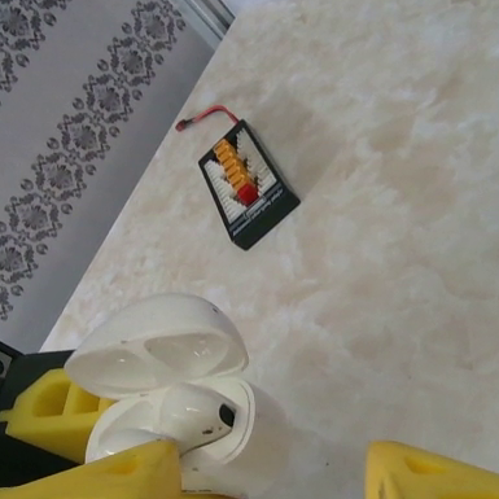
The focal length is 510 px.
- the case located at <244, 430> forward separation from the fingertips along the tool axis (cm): 1.2
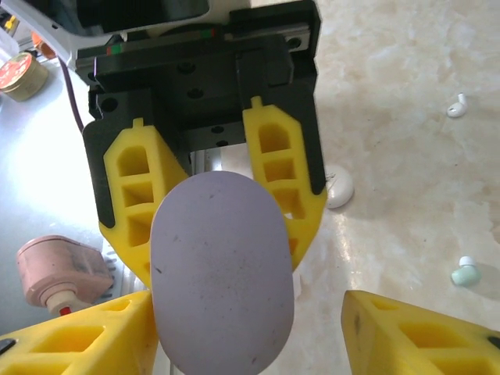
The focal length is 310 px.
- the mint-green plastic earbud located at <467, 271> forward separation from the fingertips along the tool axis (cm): 13.5
